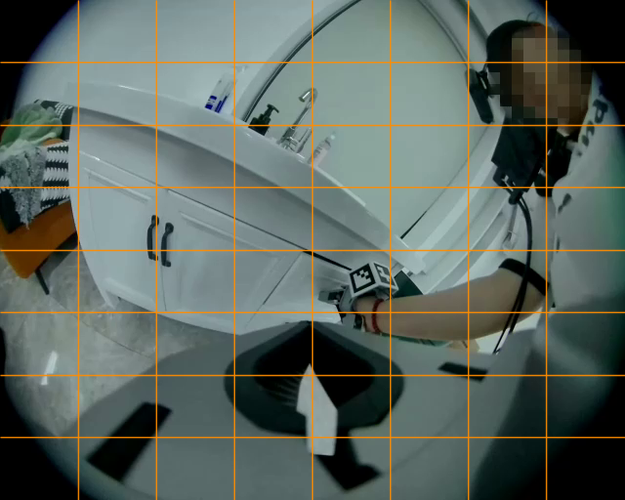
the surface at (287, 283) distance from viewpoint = 15.1 inches.
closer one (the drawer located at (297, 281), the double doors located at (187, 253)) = The double doors.
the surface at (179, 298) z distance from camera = 13.5 inches.
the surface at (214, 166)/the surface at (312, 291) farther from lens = The surface at (312, 291).
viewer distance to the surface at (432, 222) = 44.0 inches.
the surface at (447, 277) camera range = 81.8 inches.
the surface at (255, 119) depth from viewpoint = 15.8 inches.
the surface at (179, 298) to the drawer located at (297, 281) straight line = 14.4 inches.
